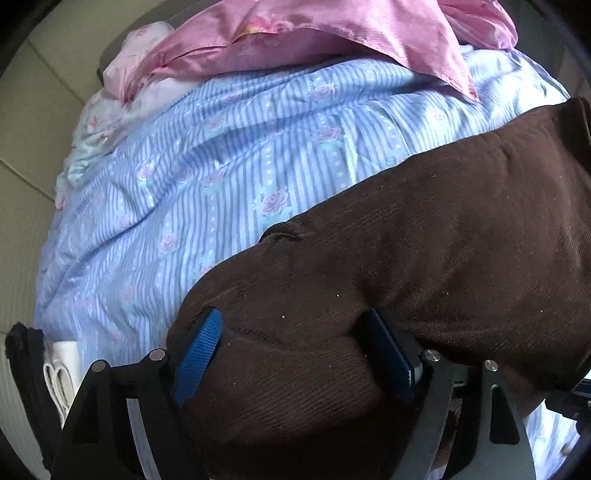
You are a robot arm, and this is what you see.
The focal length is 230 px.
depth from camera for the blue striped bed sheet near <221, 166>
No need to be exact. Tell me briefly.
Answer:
From the lens, the blue striped bed sheet near <221, 166> is about 19 cm away.
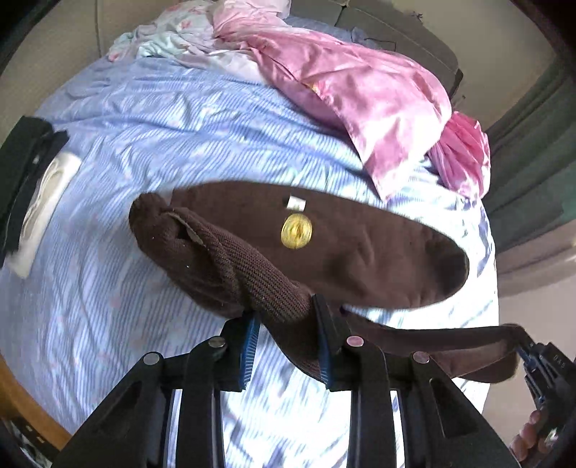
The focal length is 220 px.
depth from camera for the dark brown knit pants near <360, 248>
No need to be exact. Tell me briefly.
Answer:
From the lens, the dark brown knit pants near <360, 248> is about 34 cm away.
